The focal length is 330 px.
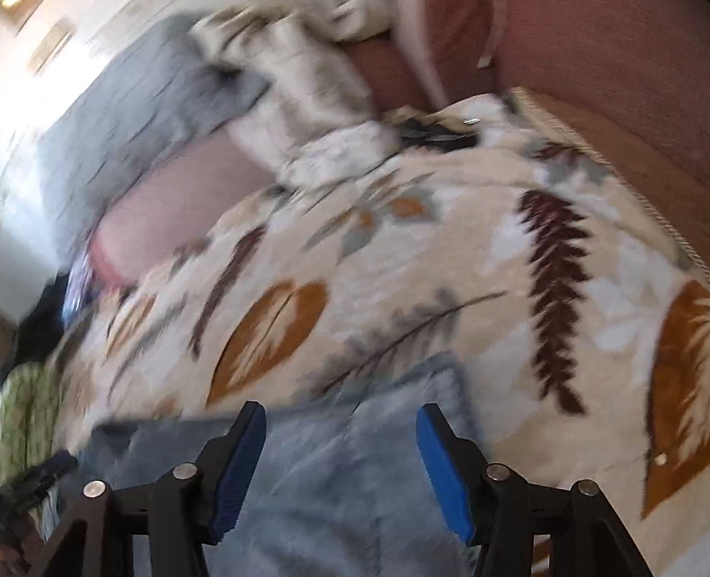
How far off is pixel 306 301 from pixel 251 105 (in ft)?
1.239

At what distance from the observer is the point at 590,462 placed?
13.3cm

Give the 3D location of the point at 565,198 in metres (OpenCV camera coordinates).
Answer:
(0.192, -0.087, 0.245)

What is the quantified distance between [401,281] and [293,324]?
0.116 metres

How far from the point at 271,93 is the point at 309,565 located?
0.597m

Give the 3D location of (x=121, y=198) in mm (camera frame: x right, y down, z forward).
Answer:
(-489, -206, 545)

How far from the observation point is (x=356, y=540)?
149 mm

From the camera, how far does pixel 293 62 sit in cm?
40.2

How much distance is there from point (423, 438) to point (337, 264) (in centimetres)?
26.2

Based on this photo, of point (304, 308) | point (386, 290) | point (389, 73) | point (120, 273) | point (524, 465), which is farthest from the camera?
point (120, 273)

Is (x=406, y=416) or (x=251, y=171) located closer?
(x=406, y=416)

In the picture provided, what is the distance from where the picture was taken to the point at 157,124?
44.1cm

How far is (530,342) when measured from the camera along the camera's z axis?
0.675 feet

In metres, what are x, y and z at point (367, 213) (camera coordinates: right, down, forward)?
(0.016, -0.089, 0.380)

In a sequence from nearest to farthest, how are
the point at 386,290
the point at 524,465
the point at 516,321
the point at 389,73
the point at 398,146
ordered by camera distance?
the point at 524,465 < the point at 516,321 < the point at 386,290 < the point at 398,146 < the point at 389,73

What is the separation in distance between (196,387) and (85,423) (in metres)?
0.343

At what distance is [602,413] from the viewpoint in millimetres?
148

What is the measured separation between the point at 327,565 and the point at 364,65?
0.646 metres

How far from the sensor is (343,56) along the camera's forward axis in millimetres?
460

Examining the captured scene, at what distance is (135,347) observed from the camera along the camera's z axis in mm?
461

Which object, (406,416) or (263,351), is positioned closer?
(406,416)

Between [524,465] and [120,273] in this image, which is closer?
[524,465]

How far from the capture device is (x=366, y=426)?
18.5cm
